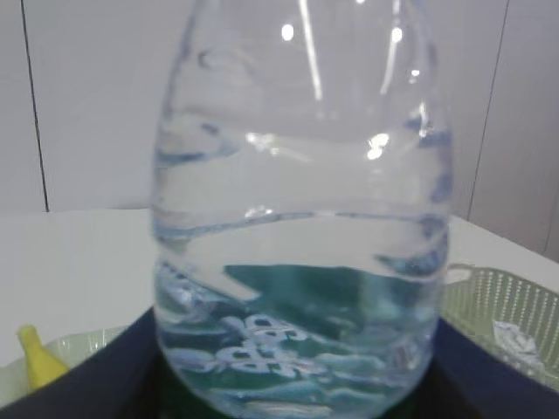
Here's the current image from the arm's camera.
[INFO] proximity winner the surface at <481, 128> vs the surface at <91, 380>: The surface at <91, 380>.
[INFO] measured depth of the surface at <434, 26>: 112.9 cm.
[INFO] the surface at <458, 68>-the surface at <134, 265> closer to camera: The surface at <134, 265>.
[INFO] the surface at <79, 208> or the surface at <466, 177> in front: The surface at <79, 208>.
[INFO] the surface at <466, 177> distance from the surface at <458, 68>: 35.3 cm.
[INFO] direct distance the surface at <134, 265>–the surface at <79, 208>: 31.5 cm.
